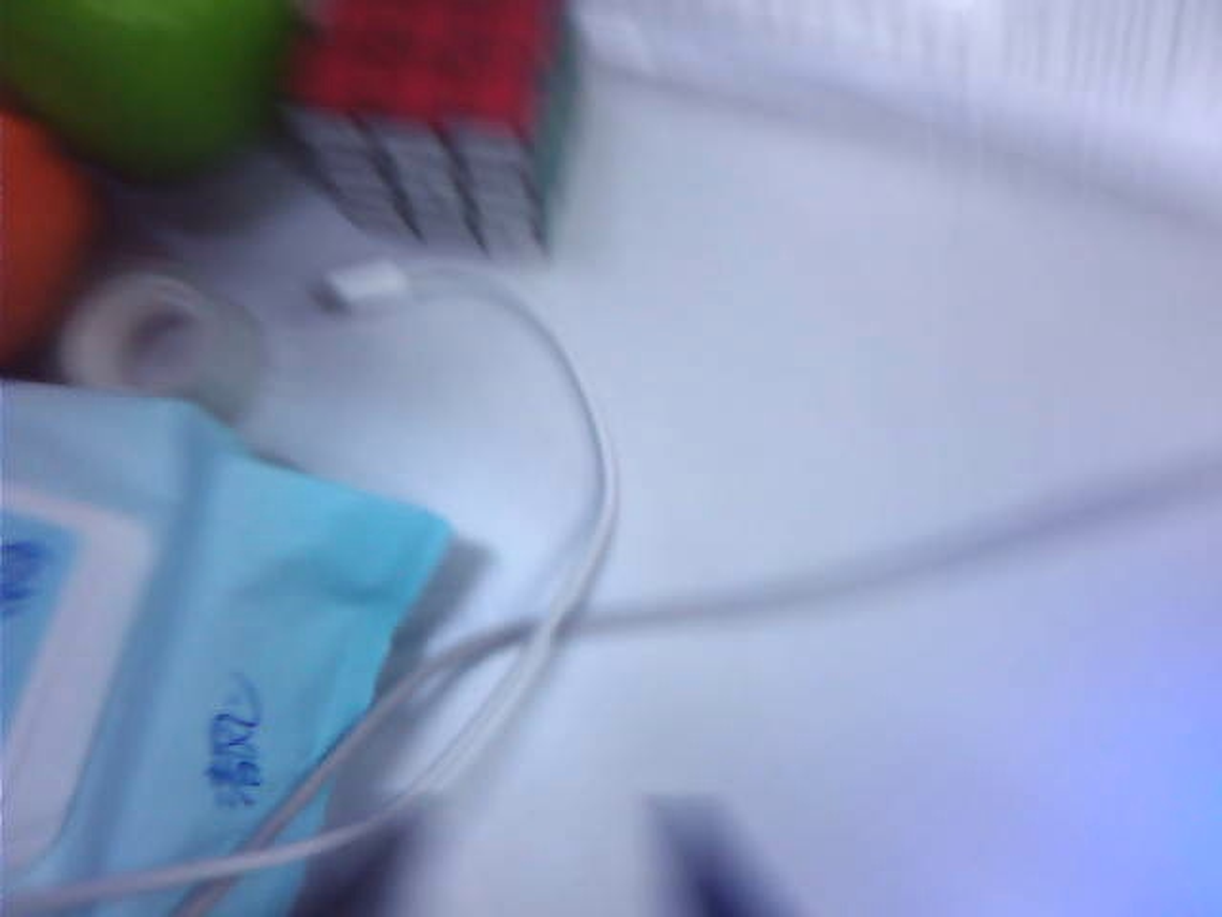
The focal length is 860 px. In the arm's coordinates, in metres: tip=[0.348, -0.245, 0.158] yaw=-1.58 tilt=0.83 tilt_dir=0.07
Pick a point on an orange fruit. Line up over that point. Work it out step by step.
Orange fruit: at (48, 205)
Where the gripper would land: (624, 774)
Gap right in the image ≈ -0.141 m
Gap up in the image ≈ 0.129 m
Image right, in the arm's axes = (cos(yaw), sin(yaw)) = (cos(-1.58), sin(-1.58)) = (-0.009, -1.000)
Image up, in the arm's axes = (-sin(yaw), cos(yaw)) = (1.000, -0.009)
Move = gap right × image right + gap up × image up = -0.141 × (-0.009, -1.000) + 0.129 × (1.000, -0.009) = (0.130, 0.140) m
Target = tip + move = (0.348, -0.245) + (0.130, 0.140) = (0.478, -0.105) m
Distance to move = √(0.130² + 0.140²) = 0.191 m
Lined up before moving (within 0.02 m)? 0.191 ≥ 0.02, so no
